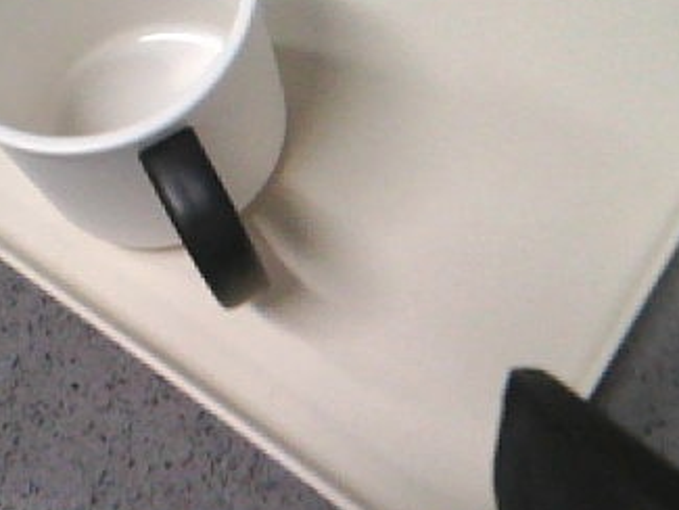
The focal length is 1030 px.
Query: Find the left/right offset of the white mug near x=95, y=34 relative to the tips of the gripper. Answer in a sentence.
Result: Seen from the wrist camera, the white mug near x=95, y=34 is offset from the fingertips by 1.8 in to the left.
Query: Tell me how far into the scene the white mug near x=95, y=34 sits, measured from the camera. Answer in a sentence.
Result: Measured from the camera, the white mug near x=95, y=34 is 13.8 in away.
